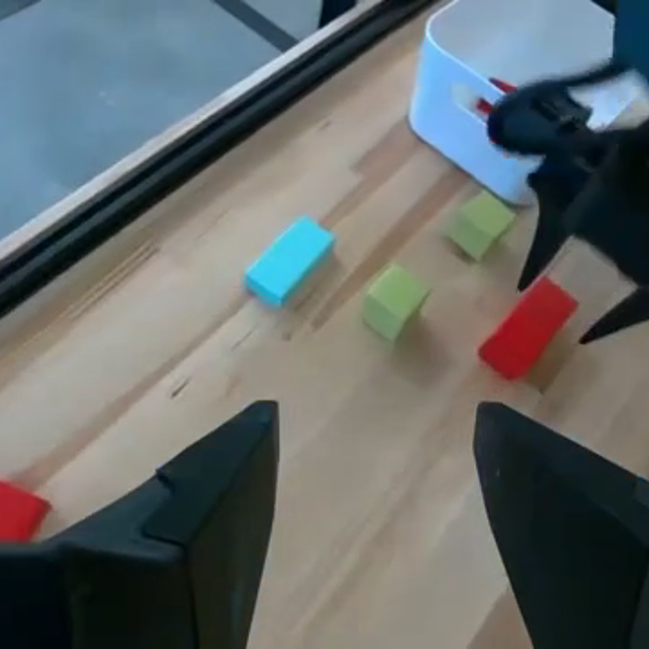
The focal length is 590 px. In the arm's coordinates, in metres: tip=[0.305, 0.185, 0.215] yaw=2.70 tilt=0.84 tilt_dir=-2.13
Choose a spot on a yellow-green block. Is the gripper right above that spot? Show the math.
Yellow-green block: at (395, 294)
Where the gripper would land: (301, 563)
Offset right in the picture ≈ 0.050 m
Offset up in the picture ≈ 0.147 m
Picture right, in the arm's axes = (cos(yaw), sin(yaw)) = (cos(2.70), sin(2.70)) = (-0.904, 0.427)
Picture up, in the arm's axes = (-sin(yaw), cos(yaw)) = (-0.427, -0.904)
Move = offset right × picture right + offset up × picture up = 0.050 × (-0.904, 0.427) + 0.147 × (-0.427, -0.904) = (-0.108, -0.112) m
New position = tip + move = (0.305, 0.185) + (-0.108, -0.112) = (0.197, 0.073) m
Length of the move = √((-0.108)² + (-0.112)²) = 0.156 m
Lined up (within 0.02 m)? 0.156 ≥ 0.02, so no
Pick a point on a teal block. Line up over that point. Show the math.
Teal block: at (283, 267)
Where the gripper would land: (301, 563)
Offset right in the picture ≈ -0.016 m
Offset up in the picture ≈ 0.169 m
Picture right, in the arm's axes = (cos(yaw), sin(yaw)) = (cos(2.70), sin(2.70)) = (-0.904, 0.427)
Picture up, in the arm's axes = (-sin(yaw), cos(yaw)) = (-0.427, -0.904)
Move = offset right × picture right + offset up × picture up = -0.016 × (-0.904, 0.427) + 0.169 × (-0.427, -0.904) = (-0.058, -0.160) m
New position = tip + move = (0.305, 0.185) + (-0.058, -0.160) = (0.247, 0.025) m
Length of the move = √((-0.058)² + (-0.160)²) = 0.170 m
Lined up to begin with (within 0.02 m)? 0.170 ≥ 0.02, so no
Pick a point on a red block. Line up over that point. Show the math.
Red block: at (520, 339)
Where the gripper would land: (301, 563)
Offset right in the picture ≈ 0.127 m
Offset up in the picture ≈ 0.125 m
Picture right, in the arm's axes = (cos(yaw), sin(yaw)) = (cos(2.70), sin(2.70)) = (-0.904, 0.427)
Picture up, in the arm's axes = (-sin(yaw), cos(yaw)) = (-0.427, -0.904)
Move = offset right × picture right + offset up × picture up = 0.127 × (-0.904, 0.427) + 0.125 × (-0.427, -0.904) = (-0.168, -0.059) m
New position = tip + move = (0.305, 0.185) + (-0.168, -0.059) = (0.137, 0.126) m
Length of the move = √((-0.168)² + (-0.059)²) = 0.178 m
Lined up to begin with (within 0.02 m)? 0.178 ≥ 0.02, so no
